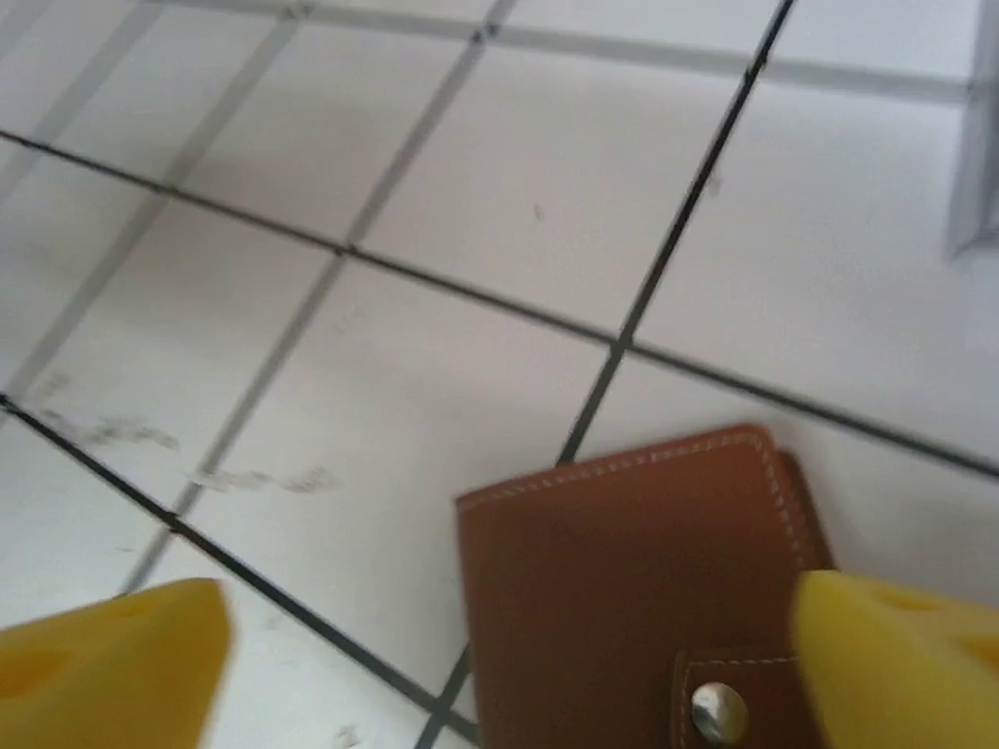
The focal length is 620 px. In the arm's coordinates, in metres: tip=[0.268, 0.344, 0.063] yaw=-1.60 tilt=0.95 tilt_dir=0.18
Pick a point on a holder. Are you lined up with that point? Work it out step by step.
Holder: at (625, 570)
Spot straight below the gripper: (575, 631)
Gap right in the picture ~ 0.013 m
Gap up in the picture ~ 0.013 m
Picture right, in the arm's axes = (cos(yaw), sin(yaw)) = (cos(-1.60), sin(-1.60)) = (-0.029, -1.000)
Picture up, in the arm's axes = (-sin(yaw), cos(yaw)) = (1.000, -0.029)
Move = gap right * picture right + gap up * picture up = 0.013 * (-0.029, -1.000) + 0.013 * (1.000, -0.029) = (0.013, -0.013) m
Goal = tip + move = (0.268, 0.344) + (0.013, -0.013) = (0.281, 0.331) m
Distance to move = sqrt(0.013**2 + (-0.013)**2) = 0.018 m
Lined up (within 0.02 m)? 0.018 < 0.02, so yes
